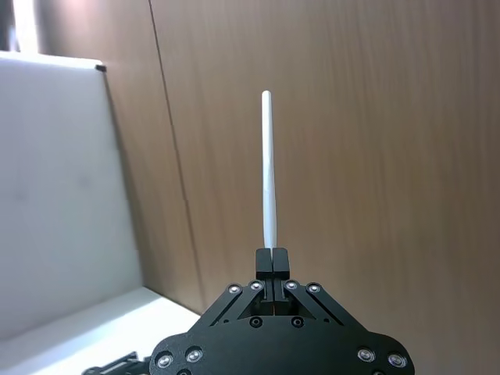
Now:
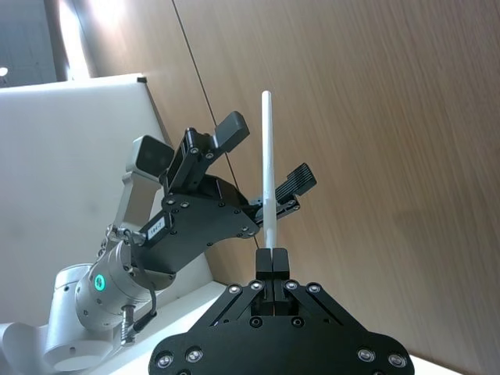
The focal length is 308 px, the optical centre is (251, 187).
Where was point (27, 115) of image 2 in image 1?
out of view
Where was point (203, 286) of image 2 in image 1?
[131, 291]
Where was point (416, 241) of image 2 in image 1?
[344, 275]
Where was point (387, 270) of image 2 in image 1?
hidden
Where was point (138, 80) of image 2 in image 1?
[97, 67]
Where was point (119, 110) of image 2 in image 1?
[70, 95]
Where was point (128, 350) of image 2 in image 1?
[37, 356]
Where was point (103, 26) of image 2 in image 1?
[65, 1]
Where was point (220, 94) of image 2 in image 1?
[183, 103]
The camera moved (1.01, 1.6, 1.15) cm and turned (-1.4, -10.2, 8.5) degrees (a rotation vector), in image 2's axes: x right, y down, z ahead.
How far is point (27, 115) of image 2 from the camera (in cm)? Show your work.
In image 1: out of view, so can't triangulate
Depth ≈ 72.8 cm
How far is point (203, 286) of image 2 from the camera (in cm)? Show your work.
In image 1: (131, 291)
Lens distortion: small
Without the rotation = (131, 291) rotated by (1.4, 10.2, -8.5) degrees = (206, 290)
Shift in y = 290 − 286 = 4 px, too small to triangulate
Depth ≈ 89.1 cm
